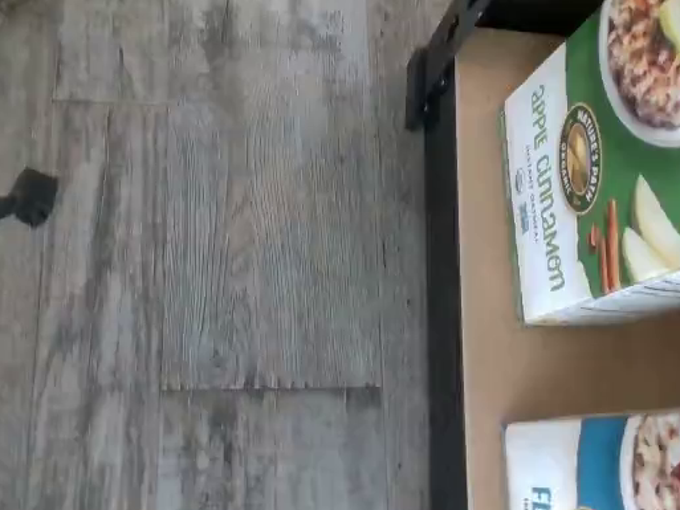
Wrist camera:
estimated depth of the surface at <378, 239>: 0.510 metres.
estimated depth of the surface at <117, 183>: 0.492 metres.
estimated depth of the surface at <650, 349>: 0.437 metres.
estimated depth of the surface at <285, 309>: 0.488 metres.
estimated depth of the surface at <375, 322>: 0.496 metres.
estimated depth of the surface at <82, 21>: 0.515 metres.
